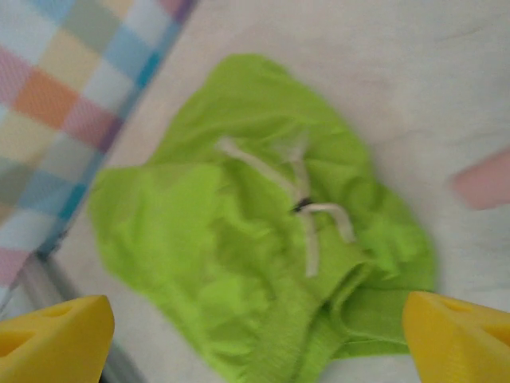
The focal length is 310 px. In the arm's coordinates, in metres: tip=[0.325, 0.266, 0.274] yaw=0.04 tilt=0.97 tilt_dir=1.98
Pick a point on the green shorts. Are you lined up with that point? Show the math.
Green shorts: pixel (255, 240)
Spot straight below the gripper: (374, 324)
Error right in the image ≈ -0.111 m
Error up in the image ≈ 0.088 m
Image right, in the arm's axes = (cos(yaw), sin(yaw)) = (cos(0.04), sin(0.04)) = (0.999, 0.040)
Image up, in the arm's axes = (-sin(yaw), cos(yaw)) = (-0.040, 0.999)
Move = error right × image right + error up × image up = -0.111 × (0.999, 0.040) + 0.088 × (-0.040, 0.999) = (-0.114, 0.083) m
New position = tip + move = (0.325, 0.266) + (-0.114, 0.083) = (0.211, 0.349) m
Length of the move = √((-0.114)² + 0.083²) = 0.141 m
Lined up (within 0.02 m)? 0.141 ≥ 0.02, so no
